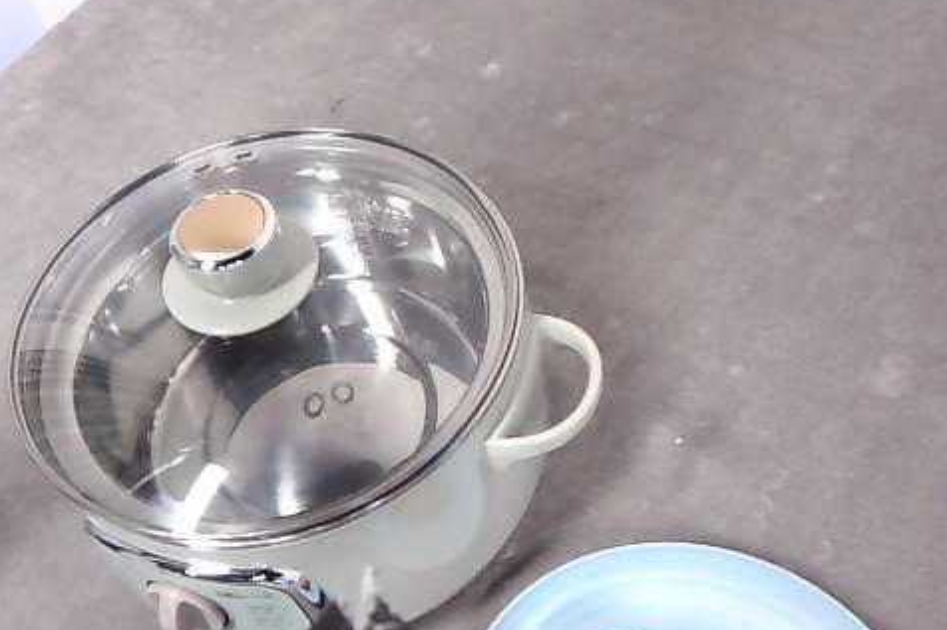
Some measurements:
Check whether the width of the steamer at (307, 551) is under 60 centimetres. Answer in JSON.
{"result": true}
farther from camera: the lid at (307, 372) or the steamer at (307, 551)? Answer in JSON.
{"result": "lid"}
